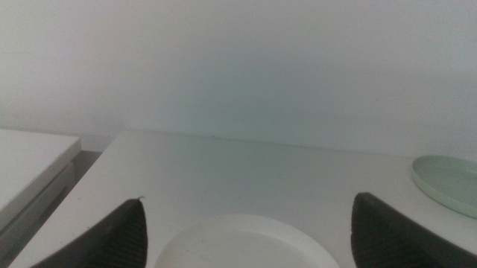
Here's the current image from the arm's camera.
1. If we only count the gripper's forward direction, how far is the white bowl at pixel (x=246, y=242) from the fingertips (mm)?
225
